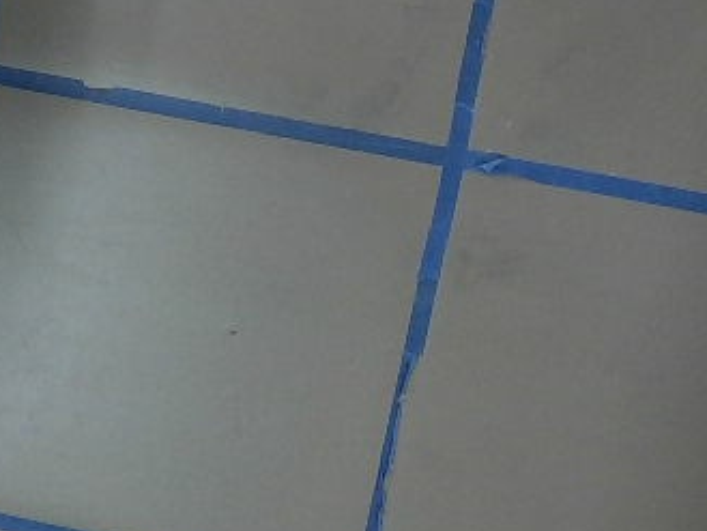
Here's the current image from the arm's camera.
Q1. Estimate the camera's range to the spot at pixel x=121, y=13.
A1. approximately 485 mm

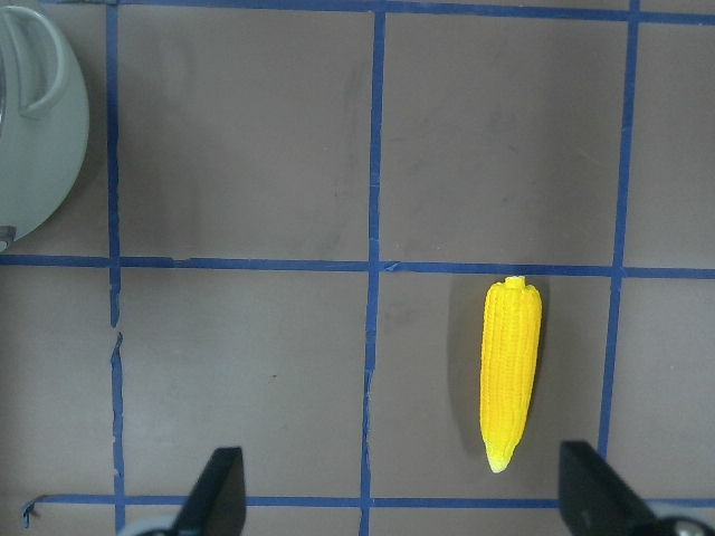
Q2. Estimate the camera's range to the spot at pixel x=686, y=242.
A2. approximately 498 mm

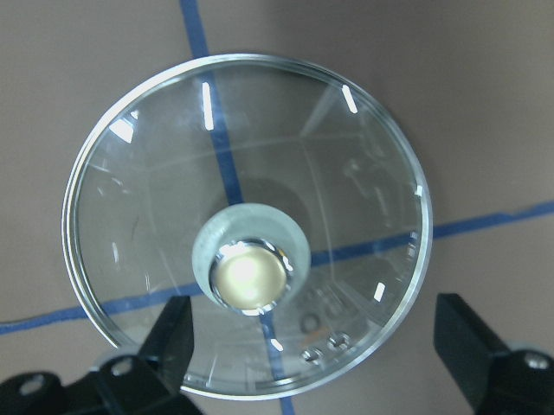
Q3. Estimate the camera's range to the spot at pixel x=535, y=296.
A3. approximately 299 mm

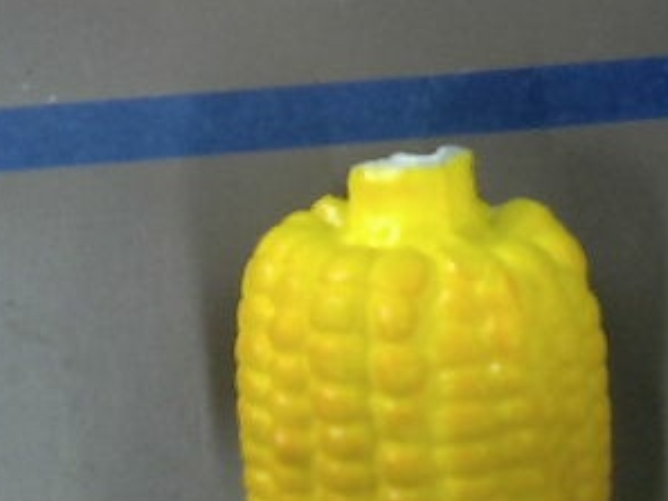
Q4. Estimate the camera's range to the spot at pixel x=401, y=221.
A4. approximately 136 mm

